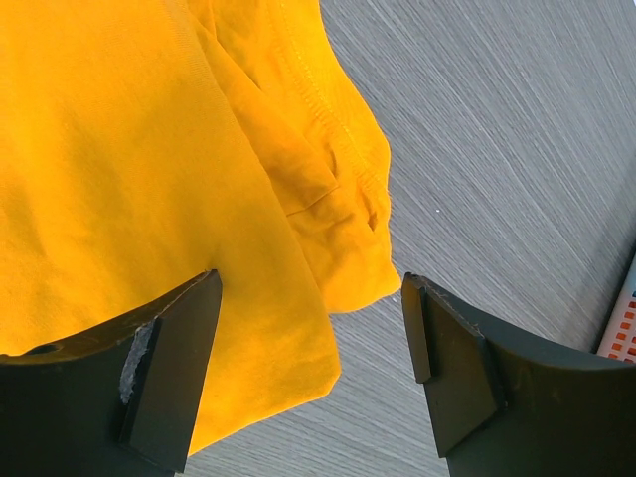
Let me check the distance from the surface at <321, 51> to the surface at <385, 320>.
Around 158 mm, point to point.

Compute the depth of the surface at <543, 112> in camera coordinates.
Roughly 291 mm.

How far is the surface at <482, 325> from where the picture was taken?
Approximately 93 mm.

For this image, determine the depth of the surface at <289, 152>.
Roughly 180 mm.

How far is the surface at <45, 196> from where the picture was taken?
129 mm from the camera.

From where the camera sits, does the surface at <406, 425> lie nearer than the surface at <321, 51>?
nope

